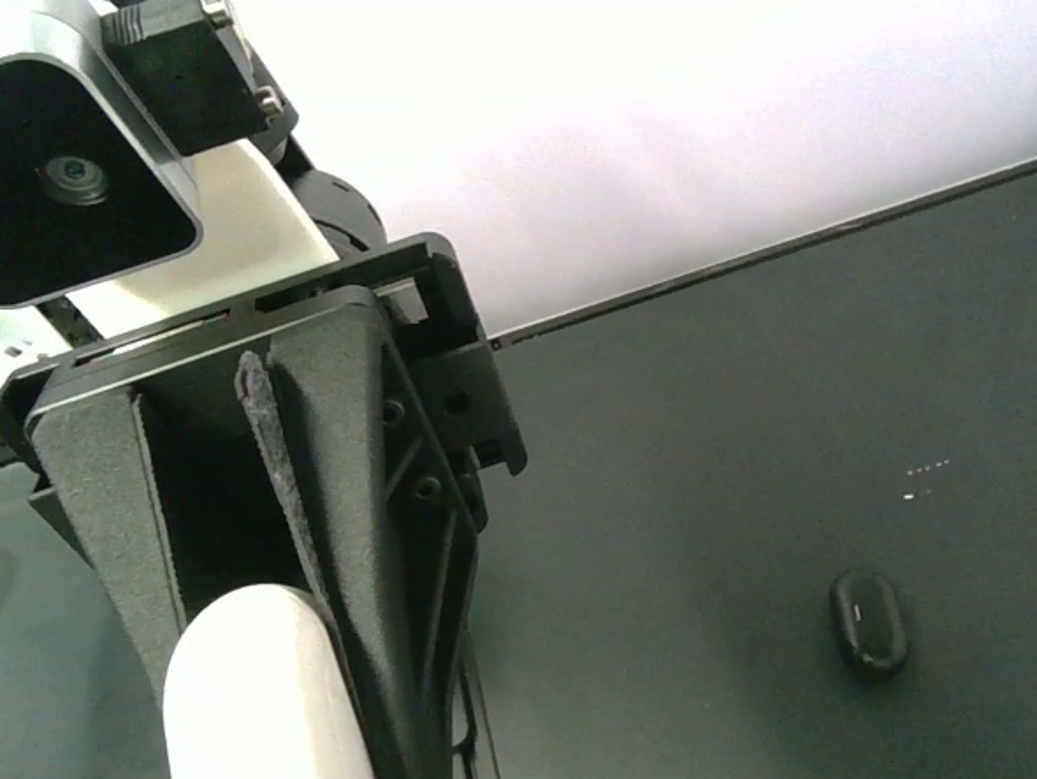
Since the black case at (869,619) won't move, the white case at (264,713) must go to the right in the image to meet it.
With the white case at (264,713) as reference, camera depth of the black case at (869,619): farther.
